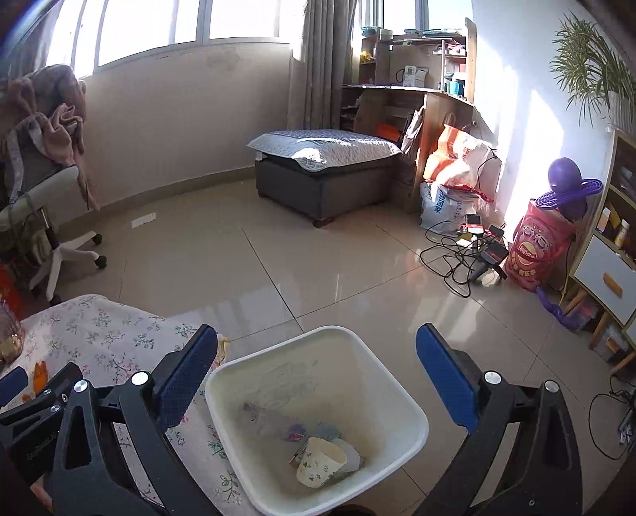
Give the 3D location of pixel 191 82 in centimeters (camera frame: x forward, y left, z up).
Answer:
(112.0, 82.2, 115.0)

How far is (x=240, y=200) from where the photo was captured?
136.4 cm

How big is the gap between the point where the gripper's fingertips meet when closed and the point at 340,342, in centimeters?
23.0

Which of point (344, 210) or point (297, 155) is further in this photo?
point (344, 210)

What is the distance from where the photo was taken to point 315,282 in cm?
81.5

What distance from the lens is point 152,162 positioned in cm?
128.7

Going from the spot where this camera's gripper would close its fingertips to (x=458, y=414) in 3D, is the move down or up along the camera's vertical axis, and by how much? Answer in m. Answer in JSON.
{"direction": "down", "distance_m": 0.017}

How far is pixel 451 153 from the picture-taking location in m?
0.995

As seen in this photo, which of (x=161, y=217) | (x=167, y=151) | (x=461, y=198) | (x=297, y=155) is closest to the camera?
(x=297, y=155)

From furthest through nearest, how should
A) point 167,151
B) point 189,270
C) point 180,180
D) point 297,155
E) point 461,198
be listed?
point 180,180
point 167,151
point 461,198
point 297,155
point 189,270

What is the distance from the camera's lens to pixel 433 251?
0.990 meters

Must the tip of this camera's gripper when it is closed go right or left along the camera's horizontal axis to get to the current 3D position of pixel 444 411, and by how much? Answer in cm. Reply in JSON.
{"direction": "right", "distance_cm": 30.1}

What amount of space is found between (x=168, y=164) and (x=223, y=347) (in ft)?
4.989

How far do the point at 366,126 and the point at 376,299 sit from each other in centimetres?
130.4

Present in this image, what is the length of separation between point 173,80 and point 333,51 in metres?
1.069

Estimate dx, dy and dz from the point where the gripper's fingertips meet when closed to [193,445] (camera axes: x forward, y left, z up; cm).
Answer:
(4.9, 13.4, -16.2)

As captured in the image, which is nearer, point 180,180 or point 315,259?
point 315,259

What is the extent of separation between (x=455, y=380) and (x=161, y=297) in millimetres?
881

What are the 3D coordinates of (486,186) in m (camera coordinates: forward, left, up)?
(1.010, -0.871, 0.376)

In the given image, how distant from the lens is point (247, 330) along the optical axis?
0.646 m

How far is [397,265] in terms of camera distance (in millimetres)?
900

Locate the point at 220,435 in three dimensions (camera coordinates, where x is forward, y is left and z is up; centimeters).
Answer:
(20.3, 10.7, -19.3)

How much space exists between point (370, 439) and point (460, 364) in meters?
0.406

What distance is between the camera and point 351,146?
993mm

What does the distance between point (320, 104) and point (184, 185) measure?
108.4 cm

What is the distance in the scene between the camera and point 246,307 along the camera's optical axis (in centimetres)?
71.4

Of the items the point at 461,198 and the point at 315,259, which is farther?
the point at 461,198
